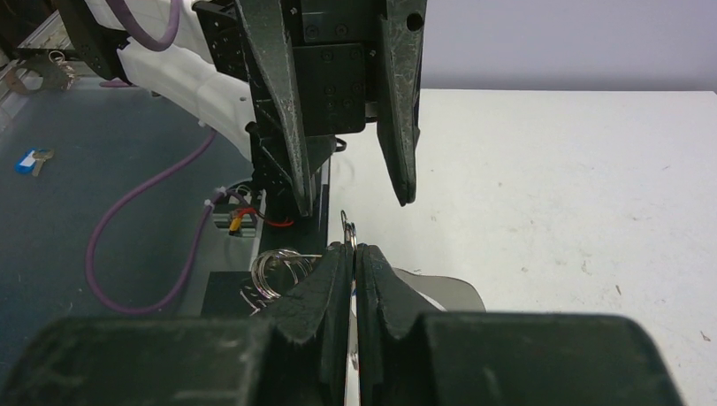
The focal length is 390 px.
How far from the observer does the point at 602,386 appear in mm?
30

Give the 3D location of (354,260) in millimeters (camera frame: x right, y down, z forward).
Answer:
(-1, 21, 140)

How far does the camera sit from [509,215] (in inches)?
20.20

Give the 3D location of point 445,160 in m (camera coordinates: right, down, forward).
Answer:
(0.130, -0.063, 0.575)

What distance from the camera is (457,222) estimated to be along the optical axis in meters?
0.504

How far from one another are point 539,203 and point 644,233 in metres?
0.136

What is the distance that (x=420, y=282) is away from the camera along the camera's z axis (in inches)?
17.65

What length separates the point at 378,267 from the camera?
0.115 m

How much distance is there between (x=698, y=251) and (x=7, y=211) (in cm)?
89.8

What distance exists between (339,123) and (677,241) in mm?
519

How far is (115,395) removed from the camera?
30mm

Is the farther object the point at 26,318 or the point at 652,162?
the point at 652,162

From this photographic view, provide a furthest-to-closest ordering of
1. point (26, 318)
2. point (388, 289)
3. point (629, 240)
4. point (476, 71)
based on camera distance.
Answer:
point (476, 71) → point (629, 240) → point (26, 318) → point (388, 289)

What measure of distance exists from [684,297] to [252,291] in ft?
1.655

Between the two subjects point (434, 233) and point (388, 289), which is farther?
point (434, 233)

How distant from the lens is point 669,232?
1.649 feet

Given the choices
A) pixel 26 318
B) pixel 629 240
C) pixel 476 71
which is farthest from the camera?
pixel 476 71

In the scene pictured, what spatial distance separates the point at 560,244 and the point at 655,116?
14.58 inches

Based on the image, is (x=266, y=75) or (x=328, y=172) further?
(x=328, y=172)

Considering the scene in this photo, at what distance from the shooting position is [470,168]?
0.567 metres

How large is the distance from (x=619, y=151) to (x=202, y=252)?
2.068 feet

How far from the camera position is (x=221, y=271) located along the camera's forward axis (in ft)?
1.467

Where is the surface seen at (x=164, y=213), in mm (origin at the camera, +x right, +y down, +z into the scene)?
(-253, 14, 501)
